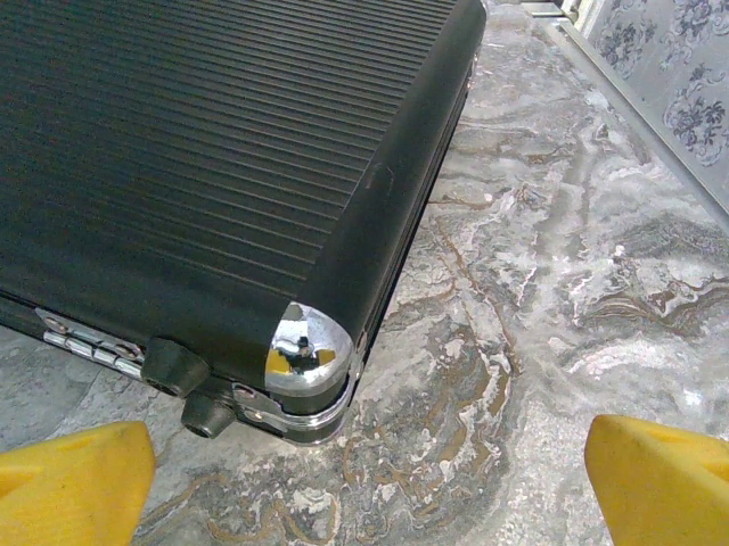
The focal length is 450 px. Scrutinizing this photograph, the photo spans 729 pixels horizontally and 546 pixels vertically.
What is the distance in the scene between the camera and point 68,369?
154 mm

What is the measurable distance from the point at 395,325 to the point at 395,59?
99 millimetres

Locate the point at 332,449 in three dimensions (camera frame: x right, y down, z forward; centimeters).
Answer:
(-1.1, 5.8, 14.5)

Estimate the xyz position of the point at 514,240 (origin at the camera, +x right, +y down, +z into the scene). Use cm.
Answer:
(6.8, -1.5, 20.6)

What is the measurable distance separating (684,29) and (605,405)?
29.4cm

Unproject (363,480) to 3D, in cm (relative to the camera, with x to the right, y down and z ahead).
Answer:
(-0.1, 6.6, 14.0)

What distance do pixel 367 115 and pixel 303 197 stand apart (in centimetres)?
4.0

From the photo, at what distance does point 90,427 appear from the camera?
0.14 meters

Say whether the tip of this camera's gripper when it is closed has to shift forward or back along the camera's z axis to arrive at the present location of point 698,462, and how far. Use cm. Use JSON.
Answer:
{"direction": "back", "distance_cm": 2.4}

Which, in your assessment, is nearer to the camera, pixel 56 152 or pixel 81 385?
pixel 56 152

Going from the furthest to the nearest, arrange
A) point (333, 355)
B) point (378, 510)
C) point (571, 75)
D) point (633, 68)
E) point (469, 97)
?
point (633, 68)
point (571, 75)
point (469, 97)
point (378, 510)
point (333, 355)

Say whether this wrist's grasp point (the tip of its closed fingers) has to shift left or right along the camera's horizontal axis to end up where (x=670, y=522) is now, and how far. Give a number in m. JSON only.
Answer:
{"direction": "right", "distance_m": 0.047}

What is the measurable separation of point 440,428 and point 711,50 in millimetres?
314

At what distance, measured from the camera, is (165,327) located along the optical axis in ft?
0.33

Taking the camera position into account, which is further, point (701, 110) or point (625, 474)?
point (701, 110)

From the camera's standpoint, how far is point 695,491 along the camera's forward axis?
0.07 metres

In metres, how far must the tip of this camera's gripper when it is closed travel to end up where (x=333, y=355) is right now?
0.02

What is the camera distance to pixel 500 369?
0.17 metres

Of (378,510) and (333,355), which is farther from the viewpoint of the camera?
(378,510)

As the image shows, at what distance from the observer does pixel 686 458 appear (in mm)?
71

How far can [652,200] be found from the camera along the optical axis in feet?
0.75

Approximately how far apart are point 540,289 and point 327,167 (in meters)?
0.11

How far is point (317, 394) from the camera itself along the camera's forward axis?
0.10 metres

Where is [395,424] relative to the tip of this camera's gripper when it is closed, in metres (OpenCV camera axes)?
(0.009, 0.016, 0.058)

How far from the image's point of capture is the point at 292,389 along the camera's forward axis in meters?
0.10

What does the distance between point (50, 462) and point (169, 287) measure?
1.64 inches

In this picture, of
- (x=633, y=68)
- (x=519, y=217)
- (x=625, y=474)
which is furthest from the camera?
(x=633, y=68)
